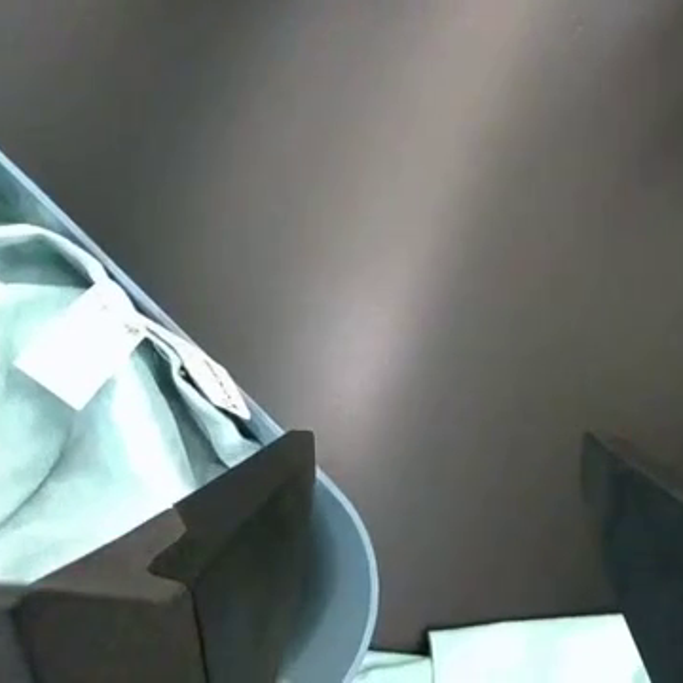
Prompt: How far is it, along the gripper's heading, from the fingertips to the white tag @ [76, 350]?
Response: 0.097 m

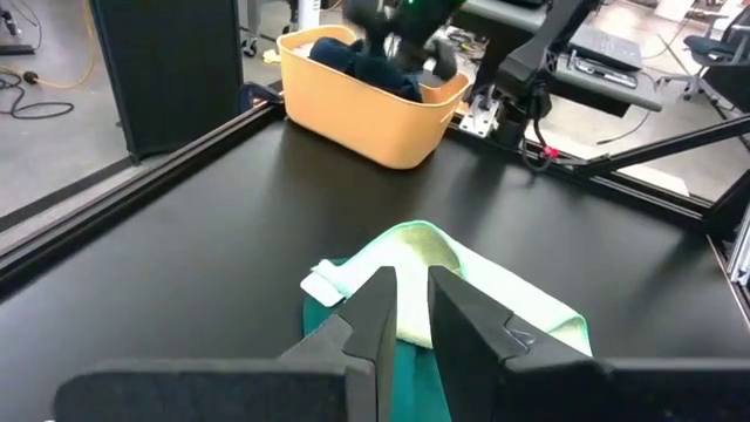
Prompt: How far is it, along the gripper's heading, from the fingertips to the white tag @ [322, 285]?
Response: 0.205 m

